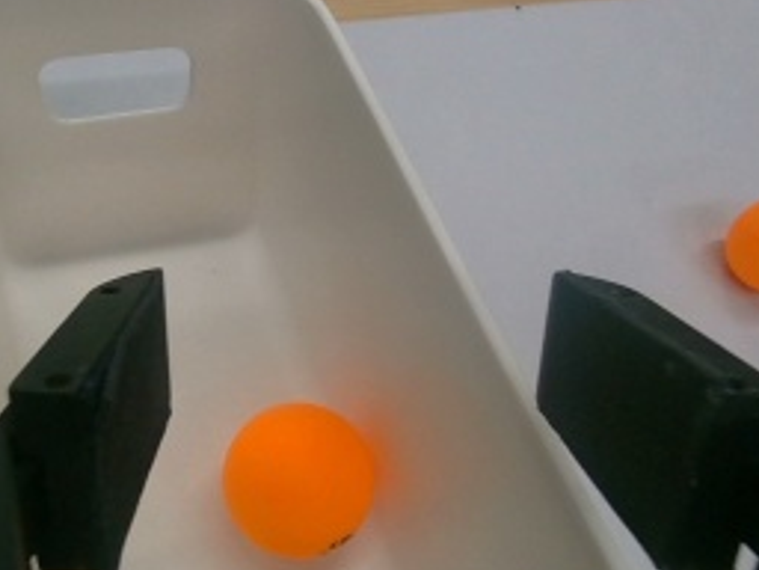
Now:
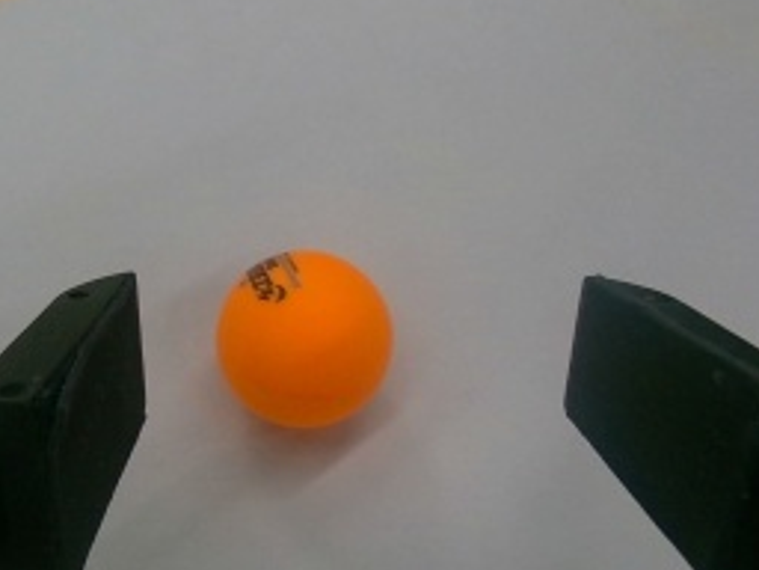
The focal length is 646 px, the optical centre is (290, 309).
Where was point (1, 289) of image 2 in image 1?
[584, 169]
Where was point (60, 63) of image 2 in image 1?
[602, 52]
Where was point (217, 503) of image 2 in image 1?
[708, 316]
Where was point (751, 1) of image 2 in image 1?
out of view
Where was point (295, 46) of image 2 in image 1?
[745, 85]
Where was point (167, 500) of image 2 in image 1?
[681, 304]
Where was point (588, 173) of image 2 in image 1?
out of view
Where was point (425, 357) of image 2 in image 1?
out of view
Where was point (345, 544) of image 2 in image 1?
out of view
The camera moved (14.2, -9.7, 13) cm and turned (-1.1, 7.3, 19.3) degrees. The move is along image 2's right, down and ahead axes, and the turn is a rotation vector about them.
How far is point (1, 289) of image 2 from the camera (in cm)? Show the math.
In image 1: (584, 169)
Lens distortion: small
With the camera's turn undone = (584, 169) rotated by (1.1, -7.3, -19.3) degrees = (431, 90)
Disparity in x = 431 - 1 = 430 px
Pixels from centre = 431 - 290 = 141 px
Depth = (focal length * move right - pixels from centre * move ahead) / disparity = (646 * 14.2 - 141 * 13) / 430 = (9173.2 - 1833) / 430 = 7340.2 / 430 = 17.1 cm
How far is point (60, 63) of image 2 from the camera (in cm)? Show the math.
In image 1: (602, 52)
Lens distortion: small
With the camera's turn undone = (602, 52) rotated by (1.1, -7.3, -19.3) degrees = (411, -24)
Disparity in x = 411 - 60 = 351 px
Pixels from centre = 411 - 290 = 121 px
Depth = (focal length * move right - pixels from centre * move ahead) / disparity = (646 * 14.2 - 121 * 13) / 351 = (9173.2 - 1573) / 351 = 7600.2 / 351 = 21.7 cm
